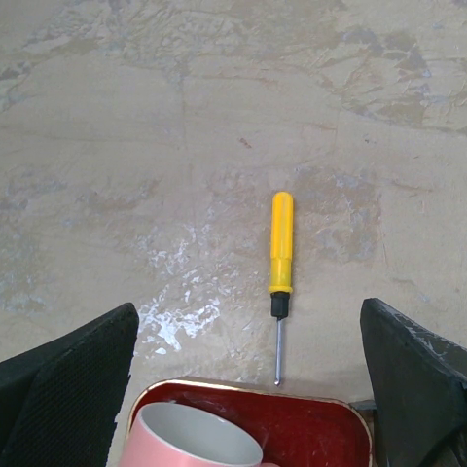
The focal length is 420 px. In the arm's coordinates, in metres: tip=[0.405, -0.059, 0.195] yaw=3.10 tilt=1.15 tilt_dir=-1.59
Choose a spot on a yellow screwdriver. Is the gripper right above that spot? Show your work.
Yellow screwdriver: at (280, 287)
Where the gripper would land: (275, 344)
Gap right in the image ≈ 0.005 m
Gap up in the image ≈ 0.040 m
Image right, in the arm's axes = (cos(yaw), sin(yaw)) = (cos(3.10), sin(3.10)) = (-0.999, 0.042)
Image up, in the arm's axes = (-sin(yaw), cos(yaw)) = (-0.042, -0.999)
Move = gap right × image right + gap up × image up = 0.005 × (-0.999, 0.042) + 0.040 × (-0.042, -0.999) = (-0.007, -0.040) m
Goal = tip + move = (0.405, -0.059) + (-0.007, -0.040) = (0.398, -0.099) m
Distance to move = √((-0.007)² + (-0.040)²) = 0.041 m
Lined up (within 0.02 m)? 0.041 ≥ 0.02, so no
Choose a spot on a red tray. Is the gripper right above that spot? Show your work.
Red tray: at (308, 430)
Where the gripper would land: (275, 344)
Gap right in the image ≈ 0.024 m
Gap up in the image ≈ -0.059 m
Image right, in the arm's axes = (cos(yaw), sin(yaw)) = (cos(3.10), sin(3.10)) = (-0.999, 0.042)
Image up, in the arm's axes = (-sin(yaw), cos(yaw)) = (-0.042, -0.999)
Move = gap right × image right + gap up × image up = 0.024 × (-0.999, 0.042) + (-0.059) × (-0.042, -0.999) = (-0.021, 0.060) m
Goal = tip + move = (0.405, -0.059) + (-0.021, 0.060) = (0.384, 0.001) m
Distance to move = √((-0.021)² + 0.060²) = 0.064 m
Lined up (within 0.02 m)? 0.064 ≥ 0.02, so no
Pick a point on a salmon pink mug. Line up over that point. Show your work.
Salmon pink mug: at (180, 437)
Where the gripper would land: (275, 344)
Gap right in the image ≈ -0.053 m
Gap up in the image ≈ -0.057 m
Image right, in the arm's axes = (cos(yaw), sin(yaw)) = (cos(3.10), sin(3.10)) = (-0.999, 0.042)
Image up, in the arm's axes = (-sin(yaw), cos(yaw)) = (-0.042, -0.999)
Move = gap right × image right + gap up × image up = -0.053 × (-0.999, 0.042) + (-0.057) × (-0.042, -0.999) = (0.055, 0.055) m
Goal = tip + move = (0.405, -0.059) + (0.055, 0.055) = (0.460, -0.004) m
Distance to move = √(0.055² + 0.055²) = 0.078 m
Lined up to begin with (within 0.02 m)? 0.078 ≥ 0.02, so no
